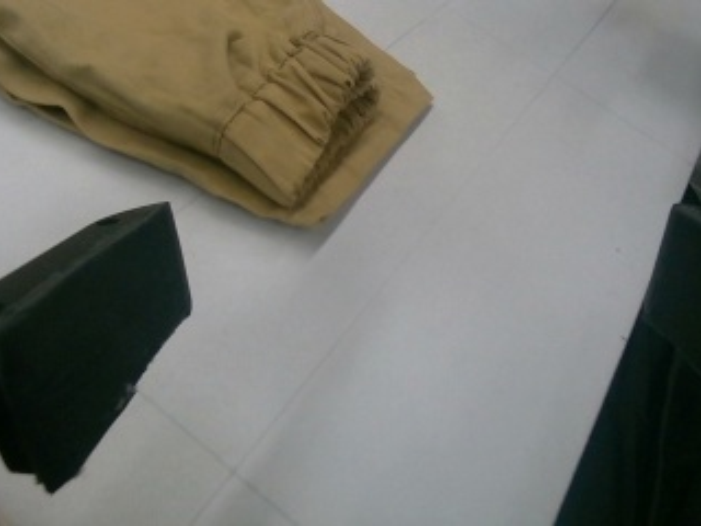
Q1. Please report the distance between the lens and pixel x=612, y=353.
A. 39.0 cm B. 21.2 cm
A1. B

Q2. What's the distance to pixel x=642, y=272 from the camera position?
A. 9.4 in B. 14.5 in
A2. A

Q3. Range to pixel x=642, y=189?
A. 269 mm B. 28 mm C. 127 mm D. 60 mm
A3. A

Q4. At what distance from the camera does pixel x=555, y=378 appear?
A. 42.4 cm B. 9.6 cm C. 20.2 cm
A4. C

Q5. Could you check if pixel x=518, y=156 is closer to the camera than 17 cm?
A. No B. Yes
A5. A

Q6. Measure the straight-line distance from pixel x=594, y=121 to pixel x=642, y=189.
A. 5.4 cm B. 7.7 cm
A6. A

